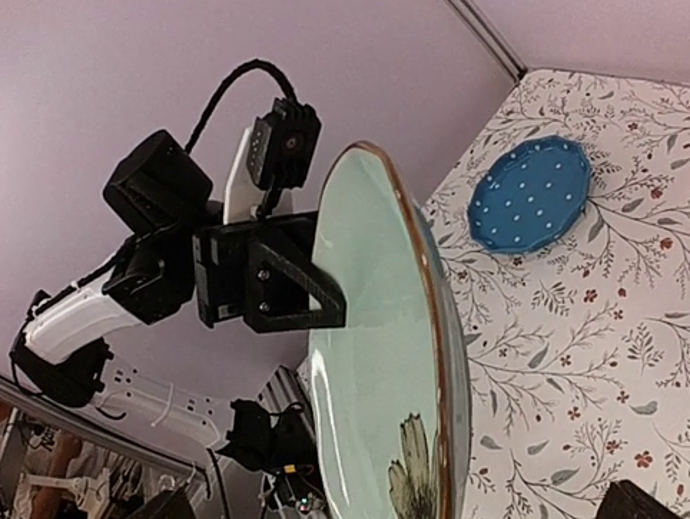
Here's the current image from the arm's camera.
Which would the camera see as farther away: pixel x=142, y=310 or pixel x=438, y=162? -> pixel x=438, y=162
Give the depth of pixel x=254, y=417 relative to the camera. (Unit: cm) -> 66.1
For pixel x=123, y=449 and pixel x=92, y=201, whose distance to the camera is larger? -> pixel x=123, y=449
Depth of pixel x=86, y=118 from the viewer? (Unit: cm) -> 64.6
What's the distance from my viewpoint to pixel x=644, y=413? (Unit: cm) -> 37.9
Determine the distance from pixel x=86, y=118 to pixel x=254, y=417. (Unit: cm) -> 50.5
